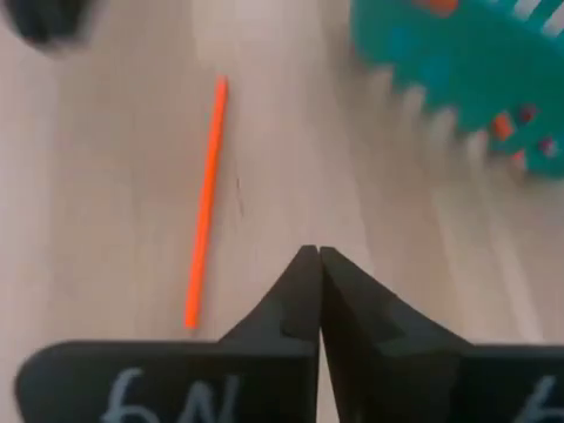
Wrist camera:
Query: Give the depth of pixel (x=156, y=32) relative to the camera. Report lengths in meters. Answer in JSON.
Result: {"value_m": 0.268}
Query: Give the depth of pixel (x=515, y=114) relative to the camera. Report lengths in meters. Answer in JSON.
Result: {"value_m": 0.212}
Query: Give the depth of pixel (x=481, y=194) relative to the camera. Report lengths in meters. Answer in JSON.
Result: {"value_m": 0.248}
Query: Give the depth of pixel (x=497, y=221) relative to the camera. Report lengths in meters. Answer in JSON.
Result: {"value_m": 0.243}
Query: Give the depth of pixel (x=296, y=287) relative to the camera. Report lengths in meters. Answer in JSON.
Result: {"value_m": 0.081}
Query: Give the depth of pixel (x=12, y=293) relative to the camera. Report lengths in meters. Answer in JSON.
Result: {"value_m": 0.210}
